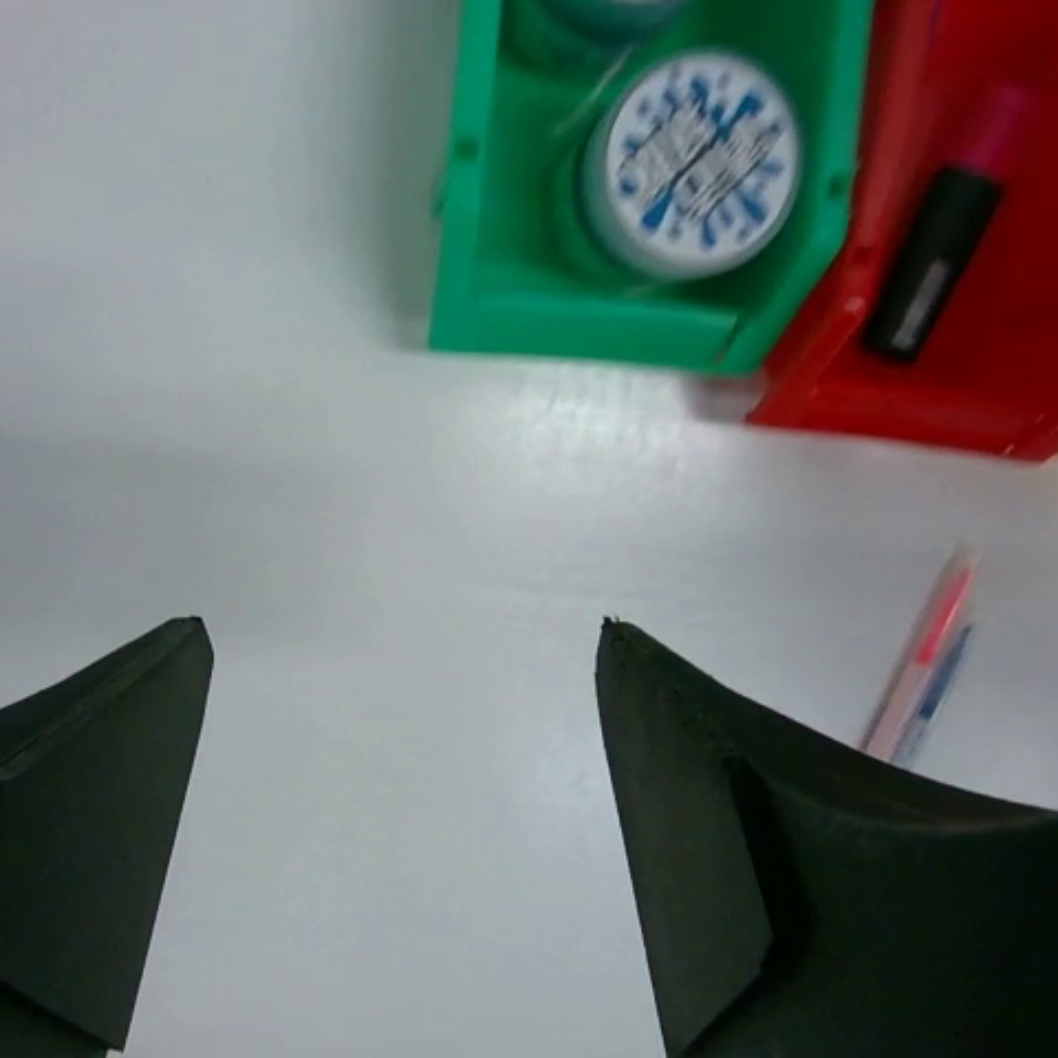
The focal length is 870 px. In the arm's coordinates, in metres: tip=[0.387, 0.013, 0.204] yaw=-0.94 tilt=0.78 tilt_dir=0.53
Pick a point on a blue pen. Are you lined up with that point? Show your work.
Blue pen: at (937, 693)
Going straight down, the gripper lands at: (366, 530)
Offset right in the picture ≈ 0.248 m
Offset up in the picture ≈ -0.076 m
Picture right, in the arm's axes = (cos(yaw), sin(yaw)) = (cos(-0.94), sin(-0.94)) = (0.590, -0.808)
Picture up, in the arm's axes = (-sin(yaw), cos(yaw)) = (0.808, 0.590)
Move = offset right · picture right + offset up · picture up = 0.248 · (0.590, -0.808) + (-0.076) · (0.808, 0.590) = (0.085, -0.245) m
Target = tip + move = (0.387, 0.013) + (0.085, -0.245) = (0.472, -0.232) m
Length of the move = √(0.085² + (-0.245)²) = 0.259 m
Lined up (within 0.02 m)? 0.259 ≥ 0.02, so no
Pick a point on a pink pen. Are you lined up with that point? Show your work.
Pink pen: at (946, 605)
Going straight down, the gripper lands at: (366, 530)
Offset right in the picture ≈ 0.248 m
Offset up in the picture ≈ -0.036 m
Picture right, in the arm's axes = (cos(yaw), sin(yaw)) = (cos(-0.94), sin(-0.94)) = (0.590, -0.808)
Picture up, in the arm's axes = (-sin(yaw), cos(yaw)) = (0.808, 0.590)
Move = offset right · picture right + offset up · picture up = 0.248 · (0.590, -0.808) + (-0.036) · (0.808, 0.590) = (0.117, -0.222) m
Target = tip + move = (0.387, 0.013) + (0.117, -0.222) = (0.504, -0.209) m
Length of the move = √(0.117² + (-0.222)²) = 0.251 m
Lined up (within 0.02 m)? 0.251 ≥ 0.02, so no
